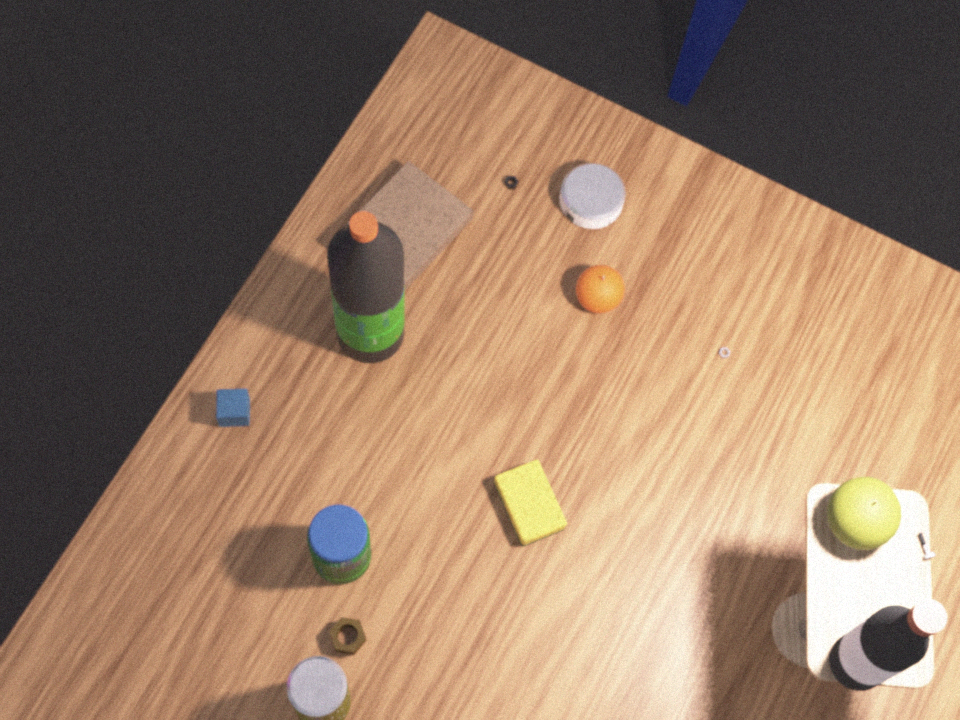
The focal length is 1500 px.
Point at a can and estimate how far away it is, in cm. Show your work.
Pixel: (319, 690)
Edge pixels: (287, 688), (348, 688)
Apparent size = 348 - 287 = 61 px
Physical size ≈ 6.7 cm
Distance from the camera = focal length * physical size / apparent size = 1500 * 6.7 / 61 = 164.8 cm
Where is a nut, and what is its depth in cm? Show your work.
Pixel: (347, 624)
Edge pixels: (341, 617), (354, 654)
Apparent size = sqrt((354 - 341)^2 + (654 - 617)^2) = 39 px
Physical size ≈ 4.6 cm
Distance from the camera = focal length * physical size / apparent size = 1500 * 4.6 / 39 = 176.9 cm
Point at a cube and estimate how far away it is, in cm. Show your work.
Pixel: (233, 407)
Edge pixels: (233, 389), (233, 426)
Apparent size = 426 - 389 = 37 px
Physical size ≈ 4.6 cm
Distance from the camera = focal length * physical size / apparent size = 1500 * 4.6 / 37 = 186.5 cm
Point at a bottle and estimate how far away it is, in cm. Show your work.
Pixel: (885, 644)
Edge pixels: (872, 614), (904, 669)
Apparent size = sqrt((904 - 872)^2 + (669 - 614)^2) = 64 px
Physical size ≈ 5.8 cm
Distance from the camera = focal length * physical size / apparent size = 1500 * 5.8 / 64 = 135.9 cm
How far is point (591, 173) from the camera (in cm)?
199.0
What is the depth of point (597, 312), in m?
1.93
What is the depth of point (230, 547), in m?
1.82
